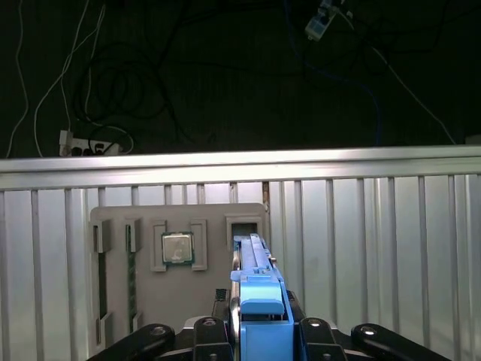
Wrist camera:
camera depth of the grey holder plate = 35.3 cm
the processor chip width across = 3.5 cm
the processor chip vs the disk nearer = the disk
